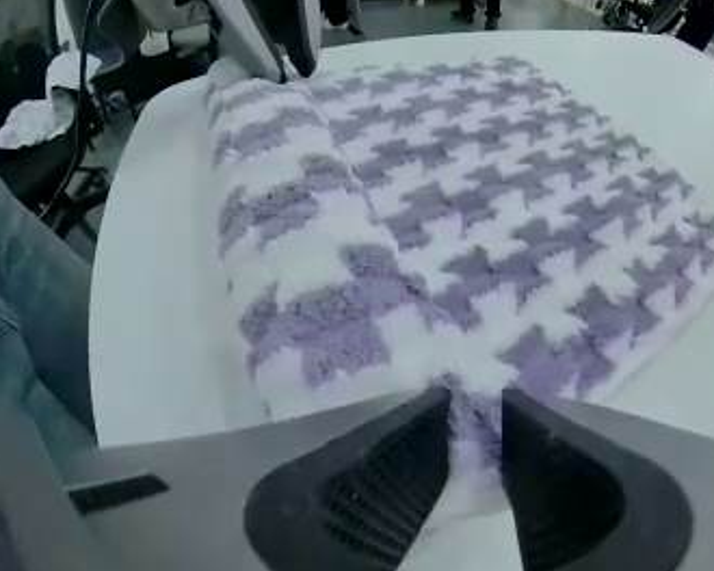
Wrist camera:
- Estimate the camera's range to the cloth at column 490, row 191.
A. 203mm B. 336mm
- A.
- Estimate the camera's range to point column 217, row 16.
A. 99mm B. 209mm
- B.
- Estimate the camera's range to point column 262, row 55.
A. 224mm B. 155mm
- A.
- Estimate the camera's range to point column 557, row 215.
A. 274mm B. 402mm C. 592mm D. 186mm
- D.
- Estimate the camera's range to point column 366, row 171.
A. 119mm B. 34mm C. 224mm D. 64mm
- C.
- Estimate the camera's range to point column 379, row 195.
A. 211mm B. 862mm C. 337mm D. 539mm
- A.
